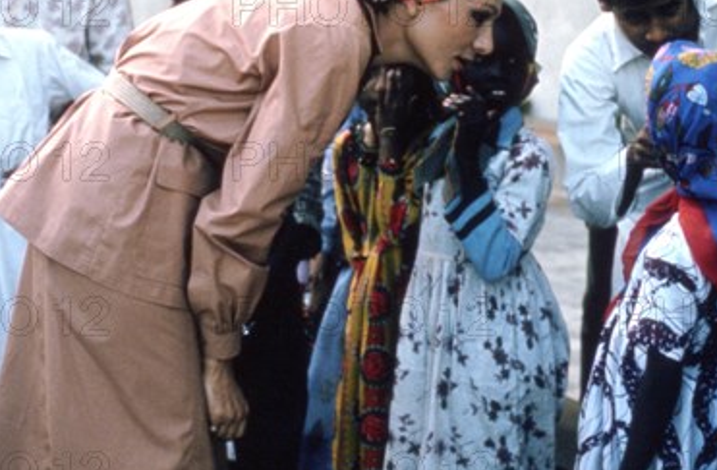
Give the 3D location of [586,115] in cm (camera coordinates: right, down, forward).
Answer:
(59, -31, 480)

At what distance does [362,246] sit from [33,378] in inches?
46.2

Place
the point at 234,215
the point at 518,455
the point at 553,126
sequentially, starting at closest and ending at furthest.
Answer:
the point at 234,215, the point at 518,455, the point at 553,126

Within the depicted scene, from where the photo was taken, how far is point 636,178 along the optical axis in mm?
4521

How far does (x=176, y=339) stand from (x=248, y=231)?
320 mm

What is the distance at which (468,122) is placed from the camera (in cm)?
427

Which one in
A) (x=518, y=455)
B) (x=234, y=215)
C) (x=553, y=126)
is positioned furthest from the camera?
(x=553, y=126)

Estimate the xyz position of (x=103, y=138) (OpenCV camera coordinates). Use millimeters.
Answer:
(-502, -191, 3683)

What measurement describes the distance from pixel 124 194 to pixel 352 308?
1.19 meters

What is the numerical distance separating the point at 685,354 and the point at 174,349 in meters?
1.02

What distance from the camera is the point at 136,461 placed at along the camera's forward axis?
3.72 metres

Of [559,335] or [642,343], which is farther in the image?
[559,335]

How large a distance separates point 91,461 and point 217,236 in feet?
1.83

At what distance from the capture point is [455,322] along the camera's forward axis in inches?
175

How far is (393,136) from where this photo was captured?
4.57 metres

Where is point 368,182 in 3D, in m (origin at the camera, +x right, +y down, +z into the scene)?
(0.02, -0.13, 4.75)

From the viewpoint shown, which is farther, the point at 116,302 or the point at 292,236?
the point at 292,236

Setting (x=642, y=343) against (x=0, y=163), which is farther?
(x=0, y=163)

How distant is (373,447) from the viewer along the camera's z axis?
15.3 ft

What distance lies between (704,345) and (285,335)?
116cm

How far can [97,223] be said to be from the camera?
3664 millimetres

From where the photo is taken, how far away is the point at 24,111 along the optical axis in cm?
522

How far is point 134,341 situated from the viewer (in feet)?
12.1
